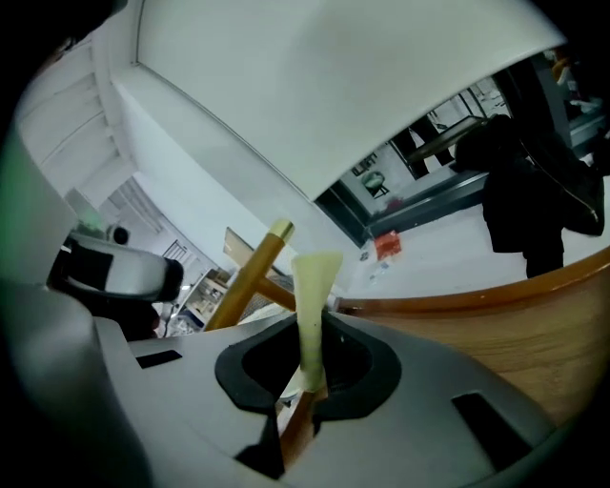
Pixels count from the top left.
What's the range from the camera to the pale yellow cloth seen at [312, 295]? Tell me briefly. In this image, the depth of the pale yellow cloth seen at [312, 295] is roughly 3.7in.
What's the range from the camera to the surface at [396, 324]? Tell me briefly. In this image, the depth of the surface at [396, 324] is roughly 4.4in.
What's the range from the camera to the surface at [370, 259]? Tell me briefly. In this image, the depth of the surface at [370, 259] is roughly 24.7in.
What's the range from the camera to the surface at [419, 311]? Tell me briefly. In this image, the depth of the surface at [419, 311] is roughly 3.9in.
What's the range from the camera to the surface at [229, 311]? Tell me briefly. In this image, the depth of the surface at [229, 311] is roughly 4.7in.
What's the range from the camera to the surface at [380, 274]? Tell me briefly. In this image, the depth of the surface at [380, 274] is roughly 20.3in.
